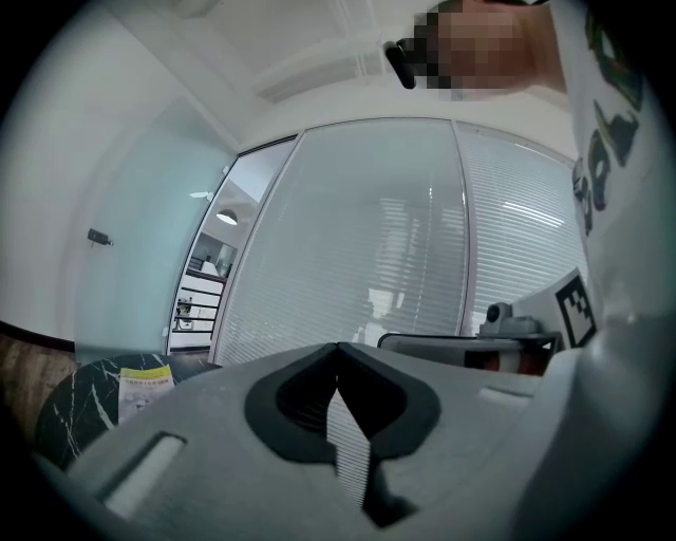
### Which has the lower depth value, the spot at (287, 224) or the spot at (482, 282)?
The spot at (482, 282) is nearer.

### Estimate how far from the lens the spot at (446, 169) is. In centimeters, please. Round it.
About 63 cm from the camera.

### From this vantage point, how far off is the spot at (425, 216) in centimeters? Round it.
Around 60 cm.

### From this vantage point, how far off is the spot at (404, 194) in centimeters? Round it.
Somewhere near 66 cm.

